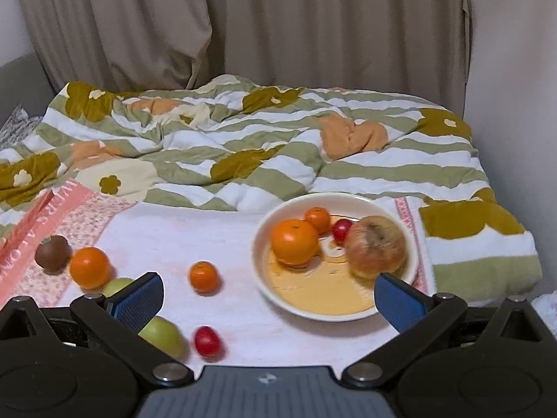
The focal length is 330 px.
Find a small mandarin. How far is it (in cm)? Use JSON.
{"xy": [204, 277], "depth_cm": 37.1}
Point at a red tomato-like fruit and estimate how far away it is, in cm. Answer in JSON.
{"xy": [207, 340], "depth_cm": 30.8}
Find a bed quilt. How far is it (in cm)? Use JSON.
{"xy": [261, 146], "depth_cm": 99.3}
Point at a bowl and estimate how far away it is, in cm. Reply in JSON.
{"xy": [408, 244], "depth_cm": 37.2}
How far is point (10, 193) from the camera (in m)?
0.900
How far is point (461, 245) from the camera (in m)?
0.518
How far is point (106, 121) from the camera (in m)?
1.102
